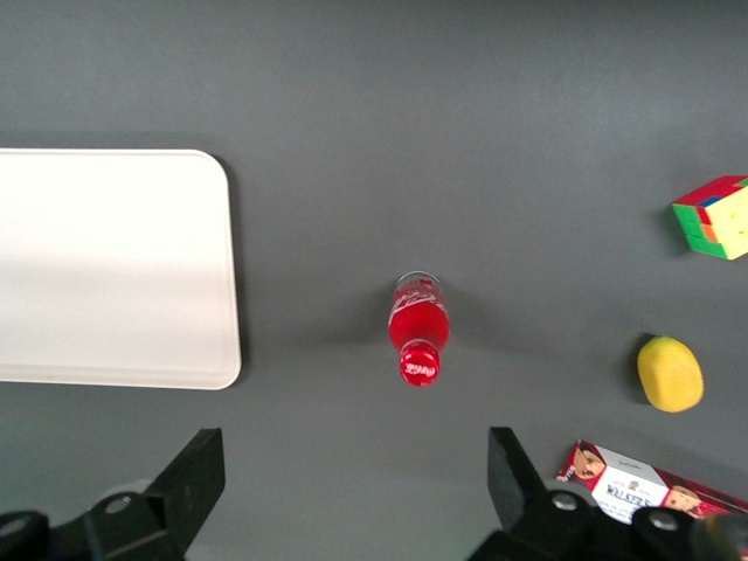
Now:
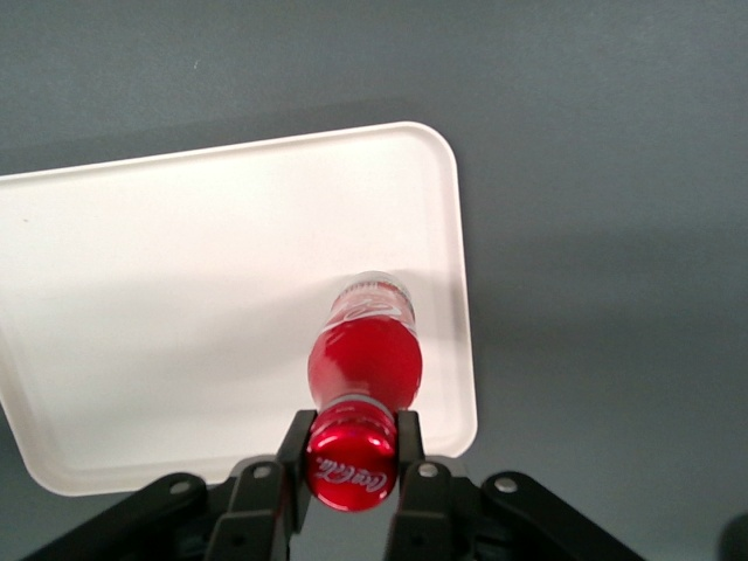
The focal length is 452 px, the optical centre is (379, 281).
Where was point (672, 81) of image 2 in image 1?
[375, 147]
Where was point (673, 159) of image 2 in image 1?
[378, 199]
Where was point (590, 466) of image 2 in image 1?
[325, 412]
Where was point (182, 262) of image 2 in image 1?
[48, 223]
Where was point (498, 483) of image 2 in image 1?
on the gripper
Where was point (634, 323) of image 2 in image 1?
[353, 310]
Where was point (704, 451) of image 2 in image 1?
[406, 413]
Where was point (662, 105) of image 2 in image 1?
[369, 162]
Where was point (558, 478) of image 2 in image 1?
[302, 417]
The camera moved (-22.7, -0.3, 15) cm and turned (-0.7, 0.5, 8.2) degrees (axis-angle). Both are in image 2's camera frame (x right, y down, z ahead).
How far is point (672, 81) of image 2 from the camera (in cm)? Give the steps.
In image 1: (375, 147)
Lens distortion: small
Corrected for the turn = (375, 147) rotated by (0.7, -0.5, -8.2) degrees = (352, 143)
Disparity in x = 352 − 672 = -320 px
Pixels from centre = 352 − 379 = -27 px
Depth = (focal length × move right − pixels from centre × move ahead) ÷ disparity = (452 × (-22.7) − (-27) × 15) ÷ (-320) = (-10260.4 − (-405)) ÷ (-320) = -9855.4 ÷ (-320) = 30.8 cm
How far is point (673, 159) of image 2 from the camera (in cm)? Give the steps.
In image 1: (378, 199)
Lens distortion: small
Corrected for the turn = (378, 199) rotated by (0.7, -0.5, -8.2) degrees = (362, 195)
Disparity in x = 362 − 673 = -311 px
Pixels from centre = 362 − 379 = -17 px
Depth = (focal length × move right − pixels from centre × move ahead) ÷ disparity = (452 × (-22.7) − (-17) × 15) ÷ (-311) = (-10260.4 − (-255)) ÷ (-311) = -10005.4 ÷ (-311) = 32.2 cm
